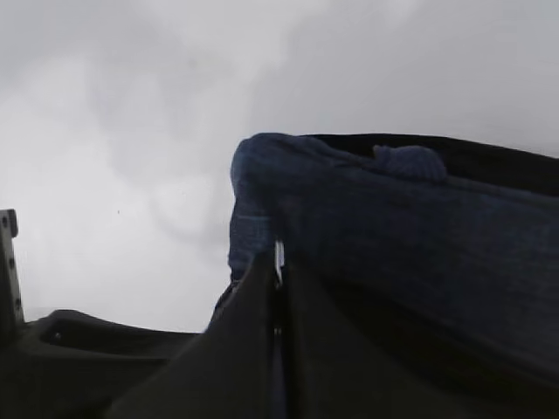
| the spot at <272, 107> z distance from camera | 38.0 cm |
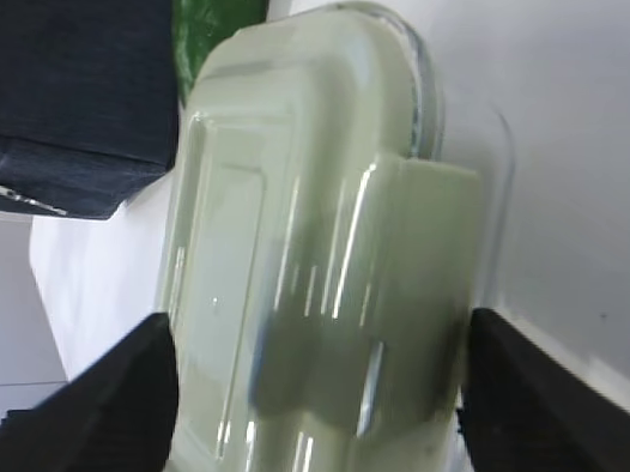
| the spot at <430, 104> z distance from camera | 11.5 cm |
